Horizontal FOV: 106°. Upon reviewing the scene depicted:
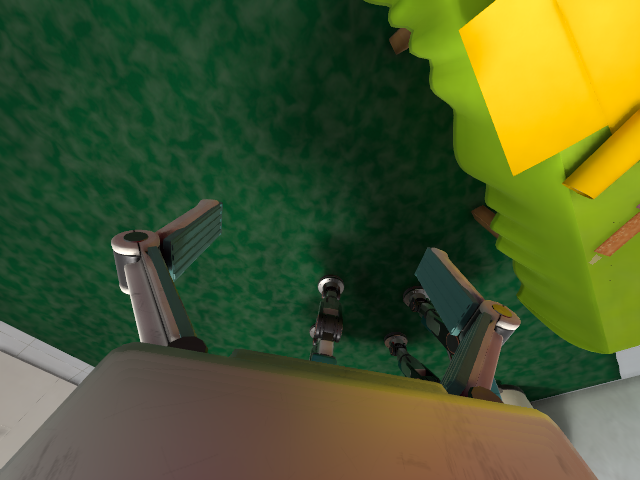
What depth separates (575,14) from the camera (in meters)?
0.179

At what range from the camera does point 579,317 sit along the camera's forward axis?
388 millimetres

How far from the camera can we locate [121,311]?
1.018 meters

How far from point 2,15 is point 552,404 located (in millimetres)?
2413

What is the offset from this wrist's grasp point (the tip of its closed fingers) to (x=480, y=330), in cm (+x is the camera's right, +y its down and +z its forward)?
(6.5, 3.9, -7.0)

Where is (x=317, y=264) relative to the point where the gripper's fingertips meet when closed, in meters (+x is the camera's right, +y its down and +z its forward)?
(-0.012, 0.087, 0.682)

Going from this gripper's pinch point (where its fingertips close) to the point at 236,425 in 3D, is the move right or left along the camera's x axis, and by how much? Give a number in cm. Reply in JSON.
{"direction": "left", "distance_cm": 1.7}

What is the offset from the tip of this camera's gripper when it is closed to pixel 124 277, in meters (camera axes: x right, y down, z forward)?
(-0.088, 0.016, -0.068)

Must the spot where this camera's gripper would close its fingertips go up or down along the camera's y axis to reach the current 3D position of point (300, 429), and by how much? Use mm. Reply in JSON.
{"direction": "down", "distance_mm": 32}

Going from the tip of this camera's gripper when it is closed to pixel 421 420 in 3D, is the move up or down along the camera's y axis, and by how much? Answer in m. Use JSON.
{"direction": "down", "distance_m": 0.035}

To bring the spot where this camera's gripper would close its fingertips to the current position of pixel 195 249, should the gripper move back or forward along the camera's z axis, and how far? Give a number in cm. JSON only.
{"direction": "back", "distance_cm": 3.8}

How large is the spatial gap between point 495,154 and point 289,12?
0.514 meters

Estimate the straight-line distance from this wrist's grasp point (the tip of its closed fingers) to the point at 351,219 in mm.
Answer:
597

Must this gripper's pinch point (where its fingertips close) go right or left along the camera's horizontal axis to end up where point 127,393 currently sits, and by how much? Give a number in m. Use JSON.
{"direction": "left", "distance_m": 0.035}

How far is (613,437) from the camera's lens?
105.3 centimetres

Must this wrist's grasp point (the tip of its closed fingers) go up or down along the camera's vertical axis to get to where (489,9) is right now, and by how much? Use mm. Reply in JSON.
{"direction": "up", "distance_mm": 172}

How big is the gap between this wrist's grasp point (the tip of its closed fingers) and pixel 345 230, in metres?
0.613

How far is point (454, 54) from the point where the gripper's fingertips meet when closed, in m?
0.269

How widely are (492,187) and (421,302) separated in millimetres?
554

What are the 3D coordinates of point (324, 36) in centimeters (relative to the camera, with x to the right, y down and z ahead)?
(1.0, -44.7, 53.0)
